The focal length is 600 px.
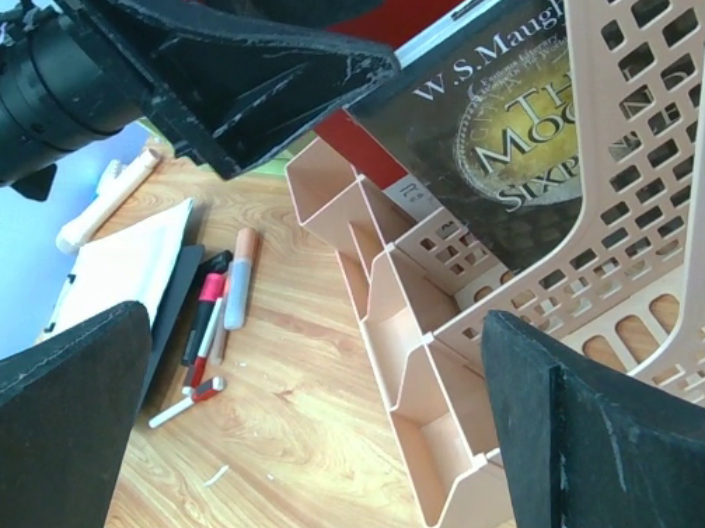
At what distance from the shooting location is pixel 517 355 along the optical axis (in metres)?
0.12

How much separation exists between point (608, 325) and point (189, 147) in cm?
28.2

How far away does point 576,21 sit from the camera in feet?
0.77

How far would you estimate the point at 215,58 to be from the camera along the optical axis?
0.22 meters

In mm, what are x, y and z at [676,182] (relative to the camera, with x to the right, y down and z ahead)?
(171, -43, 319)

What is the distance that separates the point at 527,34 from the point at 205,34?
5.49 inches

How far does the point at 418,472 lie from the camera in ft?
1.29

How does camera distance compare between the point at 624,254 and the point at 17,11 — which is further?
the point at 624,254

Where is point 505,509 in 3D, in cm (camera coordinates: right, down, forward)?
(9.0, 14.4, 35.9)

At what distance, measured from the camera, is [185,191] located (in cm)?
85.1

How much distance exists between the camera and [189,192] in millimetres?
842

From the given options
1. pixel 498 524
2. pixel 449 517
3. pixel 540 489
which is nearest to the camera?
pixel 540 489

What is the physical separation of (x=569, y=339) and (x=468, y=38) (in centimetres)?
22.3

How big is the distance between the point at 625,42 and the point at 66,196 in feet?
3.16

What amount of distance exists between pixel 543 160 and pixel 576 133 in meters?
0.04

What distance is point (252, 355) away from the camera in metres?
0.60

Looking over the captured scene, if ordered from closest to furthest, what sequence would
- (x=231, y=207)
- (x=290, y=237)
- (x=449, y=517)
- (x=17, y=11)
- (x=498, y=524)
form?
(x=17, y=11)
(x=449, y=517)
(x=498, y=524)
(x=290, y=237)
(x=231, y=207)

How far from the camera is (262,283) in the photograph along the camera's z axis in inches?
25.18

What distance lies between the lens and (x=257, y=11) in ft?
0.92

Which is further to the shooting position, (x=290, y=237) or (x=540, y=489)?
(x=290, y=237)

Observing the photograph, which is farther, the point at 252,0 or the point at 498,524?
the point at 498,524

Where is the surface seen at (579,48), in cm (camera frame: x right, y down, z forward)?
(9.2, -8.8, 24.3)

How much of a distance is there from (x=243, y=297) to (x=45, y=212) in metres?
0.54
